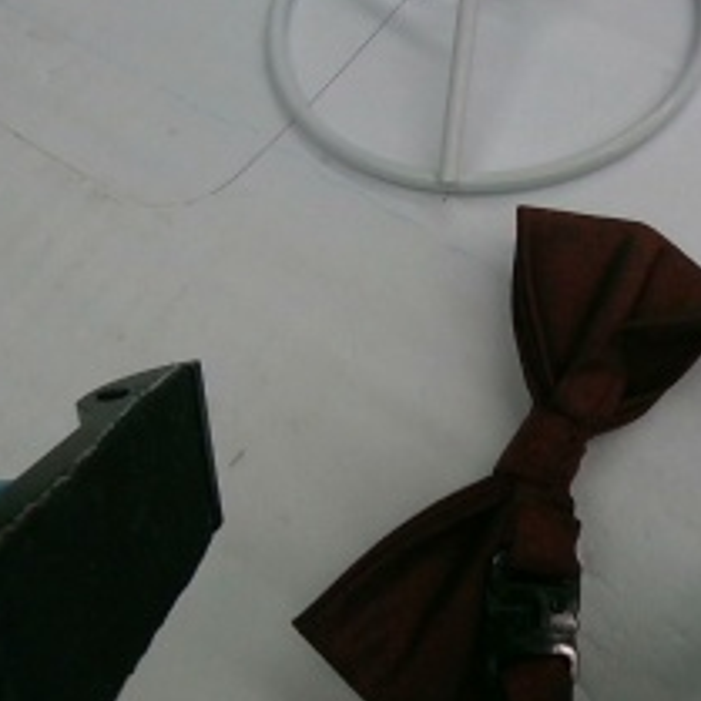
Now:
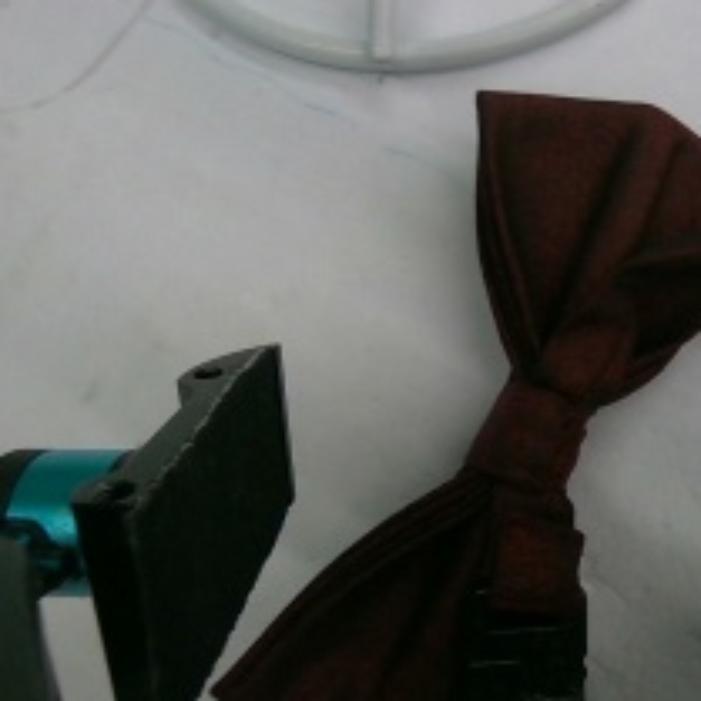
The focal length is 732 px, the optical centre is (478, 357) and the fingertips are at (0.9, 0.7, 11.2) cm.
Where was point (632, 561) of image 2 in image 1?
[618, 560]
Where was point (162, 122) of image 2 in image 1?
[280, 219]
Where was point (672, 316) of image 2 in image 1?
[654, 373]
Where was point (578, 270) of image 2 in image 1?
[585, 334]
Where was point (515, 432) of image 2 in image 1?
[533, 442]
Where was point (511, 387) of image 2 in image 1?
[532, 415]
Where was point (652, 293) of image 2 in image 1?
[639, 356]
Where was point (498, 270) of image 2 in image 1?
[526, 330]
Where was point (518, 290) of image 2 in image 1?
[540, 344]
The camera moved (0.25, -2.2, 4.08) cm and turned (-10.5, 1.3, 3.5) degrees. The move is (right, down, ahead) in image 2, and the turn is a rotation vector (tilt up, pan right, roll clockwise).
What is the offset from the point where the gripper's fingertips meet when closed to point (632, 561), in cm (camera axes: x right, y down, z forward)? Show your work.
Match in image 1: (618, 560)
Lens distortion: small
With the camera's turn undone = (618, 560) rotated by (10.5, -1.3, -3.5) degrees = (604, 413)
Shift in y = 413 - 561 = -148 px
Pixels from centre = 413 - 357 = 56 px
Depth = (focal length · move down - pixels from centre · move ahead) / shift = (732 · (-2.2) - 56 · 4.08) / (-148) = (-1610.4 - 228.48) / (-148) = -1838.88 / (-148) = 12.4 cm
Right of the camera = (x - centre x) · depth / focal length = (632 - 478) · 12.4 / 732 = 2.6 cm
Down from the camera = (y - centre y) · depth / focal length = (561 - 357) · 12.4 / 732 = 3.5 cm
From the fingertips = (right, down, depth) - fingertips = (2.6, 3.5, 12.4) - (0.9, 0.7, 11.2) = (1.7, 2.8, 1.2) cm
Between the fingers? no
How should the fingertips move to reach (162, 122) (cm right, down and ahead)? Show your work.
Match in image 1: (280, 219)
Lens distortion: small
With the camera's turn undone = (280, 219) rotated by (10.5, -1.3, -3.5) degrees = (238, 86)
Shift in x = 238 - 162 = 76 px
Pixels from centre = 238 - 478 = -240 px
Depth = (focal length · move right - pixels from centre · move ahead) / shift = (732 · 0.25 - (-240) · 4.08) / 76 = (183 - (-979.2)) / 76 = 1162.2 / 76 = 15.3 cm
Right of the camera = (x - centre x) · depth / focal length = (162 - 478) · 15.3 / 732 = -6.6 cm
Down from the camera = (y - centre y) · depth / focal length = (122 - 357) · 15.3 / 732 = -4.9 cm
From the fingertips = (right, down, depth) - fingertips = (-6.6, -4.9, 15.3) - (0.9, 0.7, 11.2) = (-7.5, -5.6, 4.1) cm
Between the fingers? no
